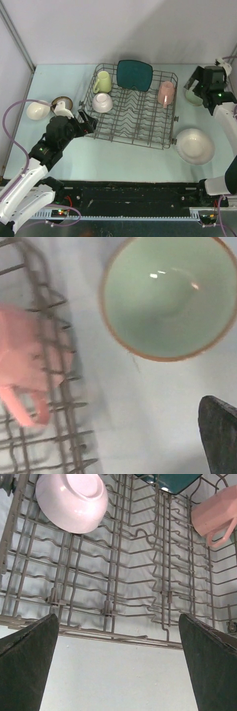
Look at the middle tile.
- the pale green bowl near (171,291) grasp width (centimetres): 12
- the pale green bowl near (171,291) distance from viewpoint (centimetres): 34
